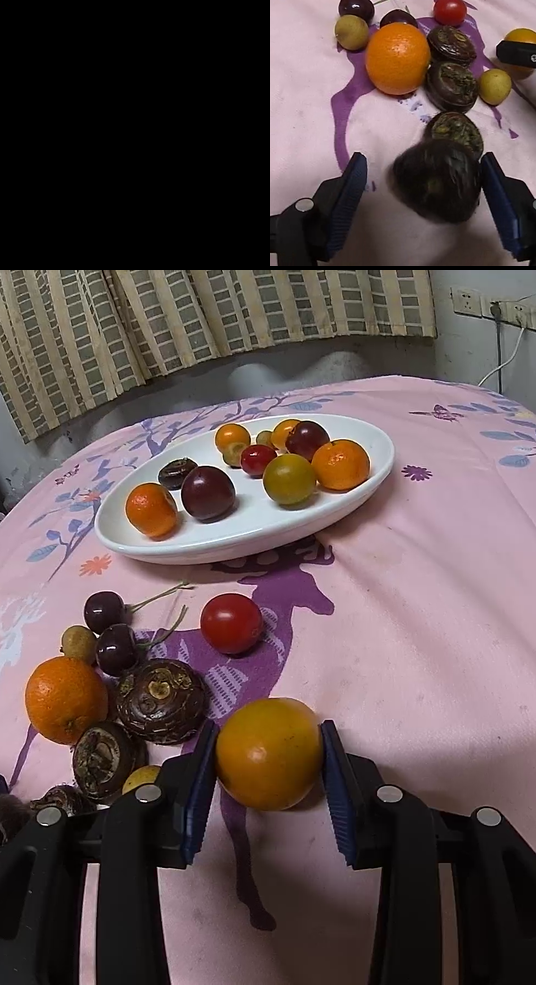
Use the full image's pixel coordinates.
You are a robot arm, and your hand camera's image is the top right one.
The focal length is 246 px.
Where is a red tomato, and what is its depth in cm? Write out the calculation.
Position in the image: (450, 10)
Edge pixels: (433, 6), (466, 14)
Apparent span = √((466 − 433)² + (14 − 6)²) = 34 px
Actual span ≈ 3.2 cm
Depth = focal length × actual span ÷ apparent span = 246 × 3.2 ÷ 34 = 23.2 cm
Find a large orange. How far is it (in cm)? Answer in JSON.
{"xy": [397, 58], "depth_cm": 13.8}
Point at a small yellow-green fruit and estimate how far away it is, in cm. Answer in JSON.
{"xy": [495, 86], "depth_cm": 16.7}
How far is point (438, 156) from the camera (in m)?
0.109
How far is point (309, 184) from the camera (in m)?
0.117
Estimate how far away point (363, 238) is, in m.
0.108
